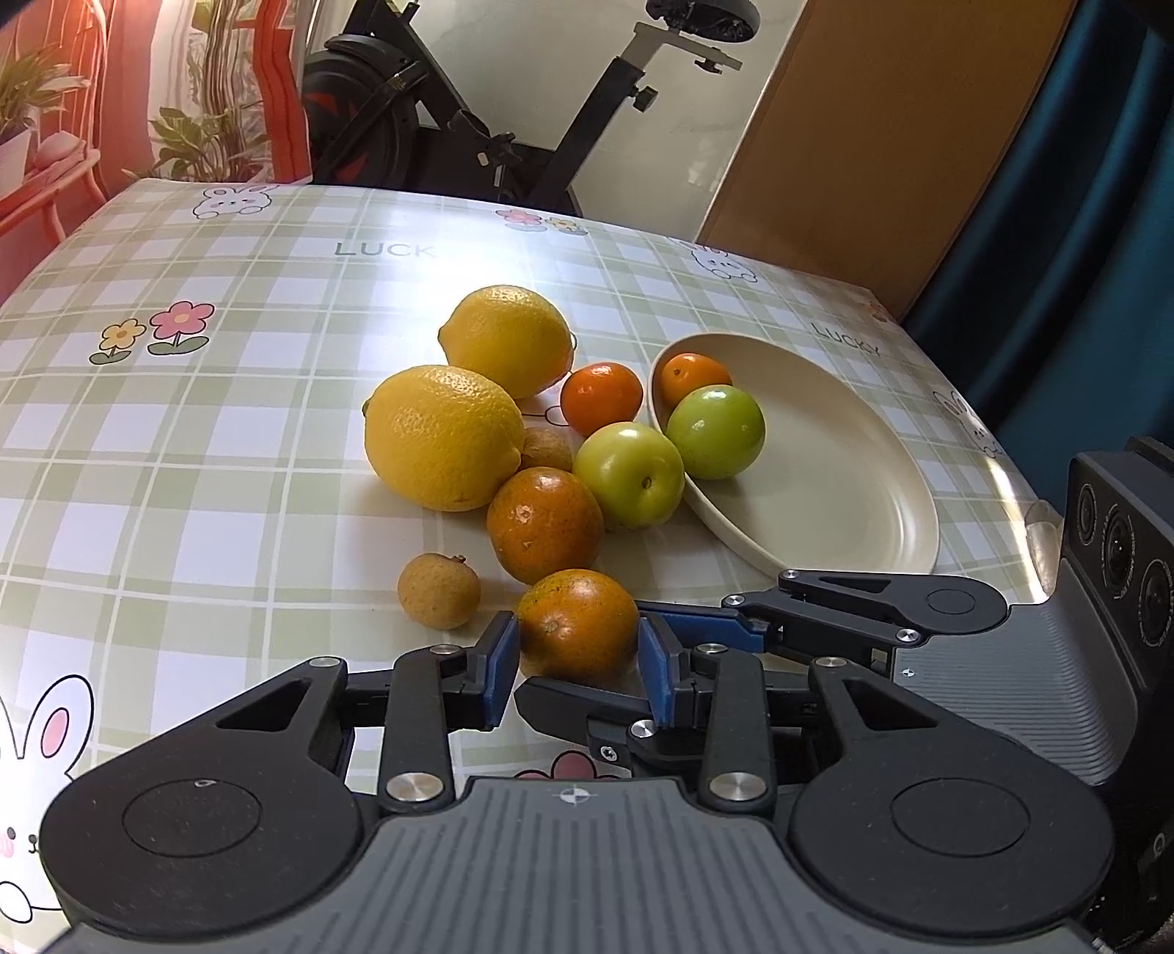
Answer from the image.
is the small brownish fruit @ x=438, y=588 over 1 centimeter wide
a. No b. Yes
b
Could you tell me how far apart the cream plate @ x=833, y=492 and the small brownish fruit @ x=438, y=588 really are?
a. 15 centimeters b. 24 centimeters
b
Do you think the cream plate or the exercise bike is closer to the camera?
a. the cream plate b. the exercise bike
a
